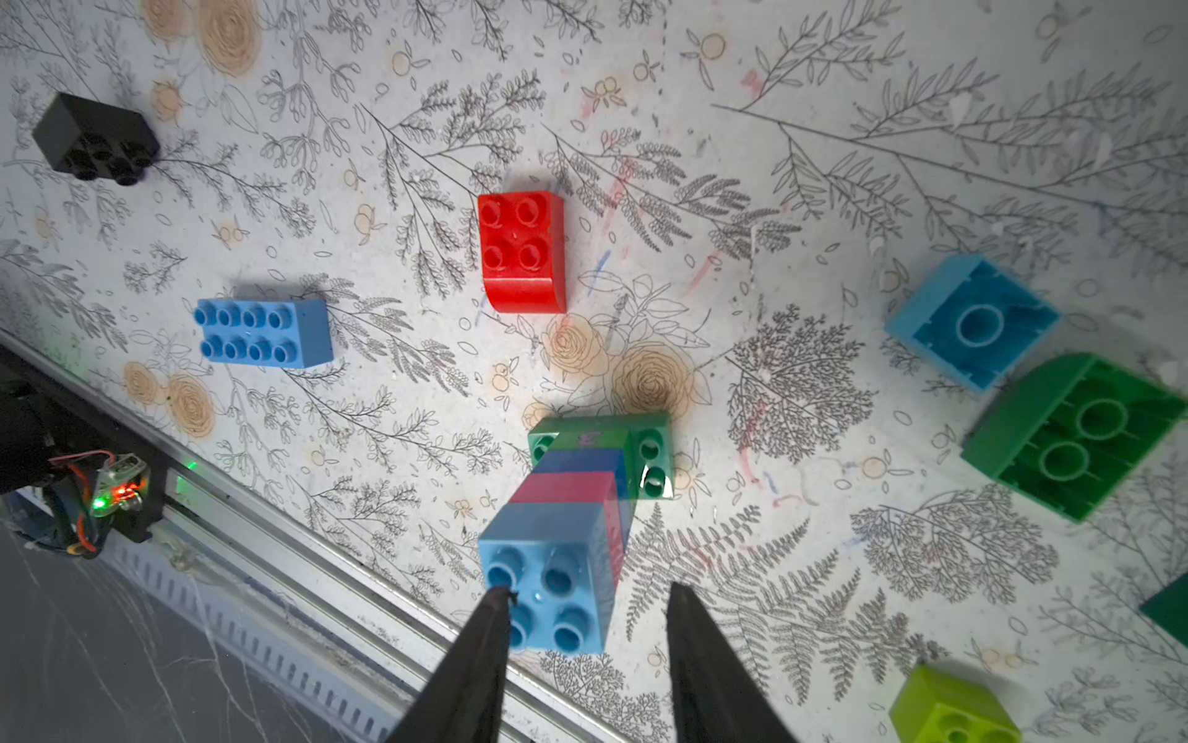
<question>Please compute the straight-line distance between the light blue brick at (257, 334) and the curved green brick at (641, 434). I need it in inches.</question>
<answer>Between the light blue brick at (257, 334) and the curved green brick at (641, 434), the distance is 8.0 inches.</answer>
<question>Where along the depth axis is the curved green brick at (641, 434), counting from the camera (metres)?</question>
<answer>The depth of the curved green brick at (641, 434) is 0.178 metres.</answer>
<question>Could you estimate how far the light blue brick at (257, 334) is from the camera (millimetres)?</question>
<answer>The camera sees the light blue brick at (257, 334) at a depth of 216 millimetres.</answer>
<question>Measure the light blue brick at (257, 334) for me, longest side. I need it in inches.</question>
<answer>At full length, the light blue brick at (257, 334) measures close to 2.6 inches.</answer>
